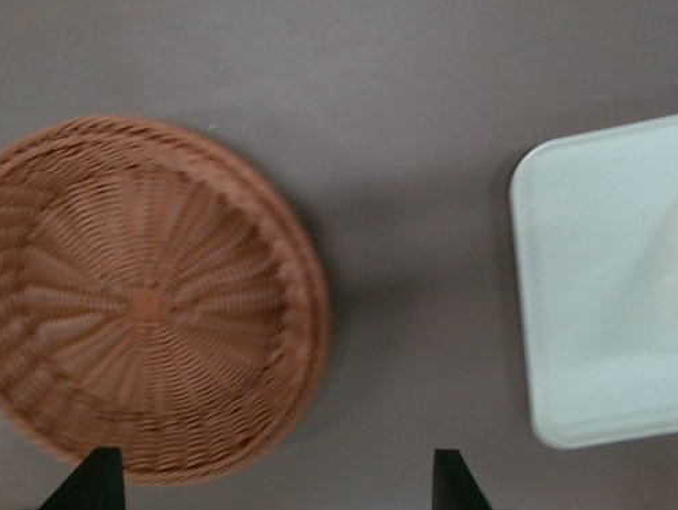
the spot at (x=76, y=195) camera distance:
0.405 metres
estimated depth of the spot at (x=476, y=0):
0.382 metres
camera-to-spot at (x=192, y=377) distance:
0.441 metres
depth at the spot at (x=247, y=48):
0.390 metres
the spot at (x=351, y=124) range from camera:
0.402 metres
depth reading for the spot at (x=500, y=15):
0.384 metres
